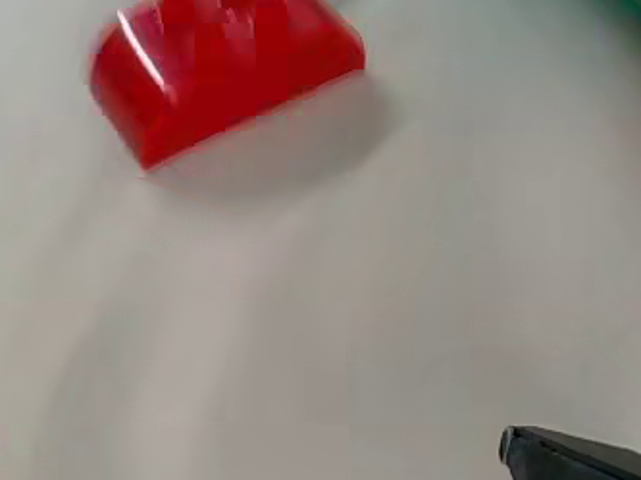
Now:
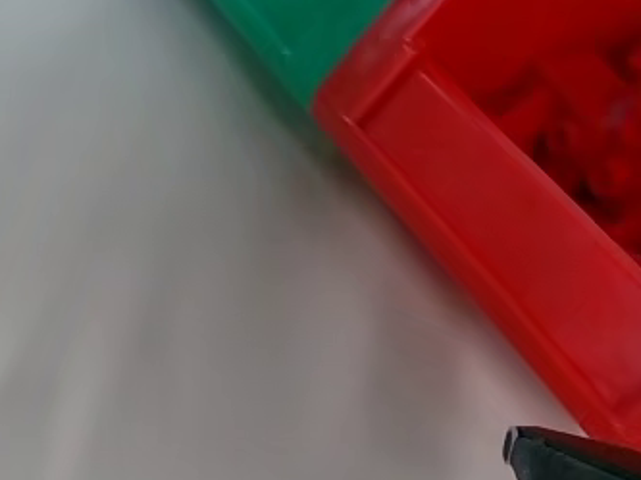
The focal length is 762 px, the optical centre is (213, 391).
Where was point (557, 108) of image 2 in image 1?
out of view
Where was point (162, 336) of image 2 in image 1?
[444, 267]
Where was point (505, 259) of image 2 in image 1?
out of view
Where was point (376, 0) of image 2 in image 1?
out of view
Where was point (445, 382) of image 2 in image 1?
out of view
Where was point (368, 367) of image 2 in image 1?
out of view
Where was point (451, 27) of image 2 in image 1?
out of view
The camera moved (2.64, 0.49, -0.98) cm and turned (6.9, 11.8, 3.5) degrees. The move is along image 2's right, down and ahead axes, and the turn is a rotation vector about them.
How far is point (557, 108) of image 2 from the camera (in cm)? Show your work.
Match in image 1: out of view, so can't triangulate
Depth by eye ≈ 19.1 cm
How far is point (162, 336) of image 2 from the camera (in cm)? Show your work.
Match in image 1: (444, 267)
Lens distortion: small
Without the rotation = (444, 267) rotated by (-6.9, -11.8, -3.5) degrees = (274, 355)
Parallax in x = 274 - 162 = 112 px
Pixels from centre = 274 - 213 = 61 px
Depth = (focal length × move right - pixels from centre × move ahead) / parallax = (762 × 2.64 - 61 × (-0.98)) / 112 = (2011.68 - (-59.78)) / 112 = 2071.46 / 112 = 18.5 cm
